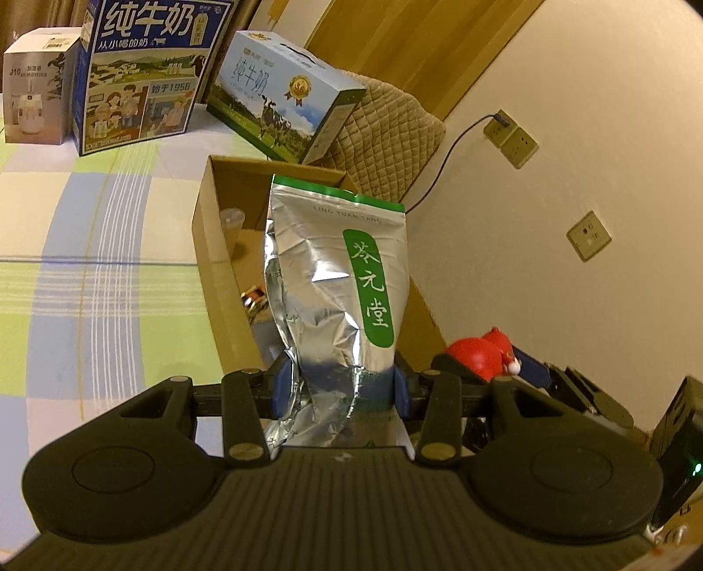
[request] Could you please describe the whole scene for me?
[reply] A black gripper is in front of a shiny silver pouch with a green label, with an open cardboard box behind it. To the left is a checked tablecloth in pale green, blue and cream, with printed cartons standing at its far end. A pale wall with power sockets is on the right, and a red object sits near the gripper.
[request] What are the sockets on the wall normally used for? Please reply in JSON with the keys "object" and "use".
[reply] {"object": "wall sockets", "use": "plugging in electrical devices to give them power"}
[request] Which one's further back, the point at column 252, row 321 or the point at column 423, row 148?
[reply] The point at column 423, row 148.
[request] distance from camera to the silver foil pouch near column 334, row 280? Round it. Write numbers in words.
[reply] Thirteen centimetres.
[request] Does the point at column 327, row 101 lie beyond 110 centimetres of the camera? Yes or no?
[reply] No.
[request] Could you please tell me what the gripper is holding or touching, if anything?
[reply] The gripper appears to be holding a silver foil pouch with a green label.
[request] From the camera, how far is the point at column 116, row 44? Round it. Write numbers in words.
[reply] Twenty-eight centimetres.
